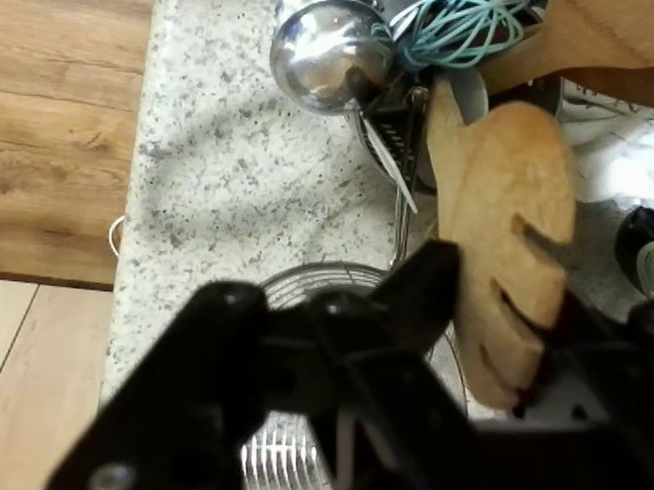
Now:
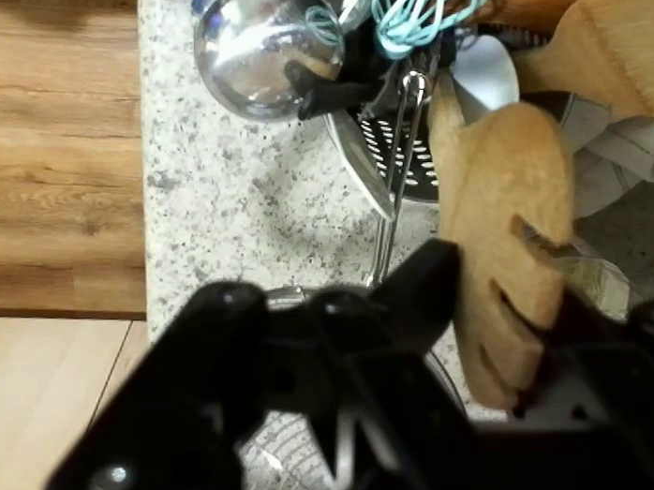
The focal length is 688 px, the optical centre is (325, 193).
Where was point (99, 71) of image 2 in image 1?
[35, 28]
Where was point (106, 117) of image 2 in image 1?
[35, 75]
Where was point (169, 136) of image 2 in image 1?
[167, 110]
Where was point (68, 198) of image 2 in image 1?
out of view
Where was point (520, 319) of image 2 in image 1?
on the gripper
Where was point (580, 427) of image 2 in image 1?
on the gripper
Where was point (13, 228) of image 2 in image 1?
out of view
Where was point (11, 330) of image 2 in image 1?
out of view
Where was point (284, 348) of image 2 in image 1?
on the gripper
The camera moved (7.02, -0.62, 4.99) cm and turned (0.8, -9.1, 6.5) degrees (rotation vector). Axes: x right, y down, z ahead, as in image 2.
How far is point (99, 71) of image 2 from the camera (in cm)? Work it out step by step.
Same point in image 1: (35, 28)
Lens distortion: small
With the camera's turn undone = (35, 28) rotated by (-0.8, 9.1, -6.5) degrees = (142, 73)
Disparity in x = 142 - 99 = 43 px
Pixels from centre = 142 - 325 = -183 px
Depth = (focal length * move right - pixels from centre * move ahead) / disparity = (688 * 7.02 - (-183) * 4.99) / 43 = (4829.76 - (-913.17)) / 43 = 5742.93 / 43 = 133.6 cm
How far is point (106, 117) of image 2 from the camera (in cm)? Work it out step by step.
Same point in image 1: (35, 75)
Lens distortion: small
With the camera's turn undone = (35, 75) rotated by (-0.8, 9.1, -6.5) degrees = (147, 117)
Disparity in x = 147 - 106 = 41 px
Pixels from centre = 147 - 325 = -178 px
Depth = (focal length * move right - pixels from centre * move ahead) / disparity = (688 * 7.02 - (-178) * 4.99) / 41 = (4829.76 - (-888.22)) / 41 = 5717.98 / 41 = 139.5 cm
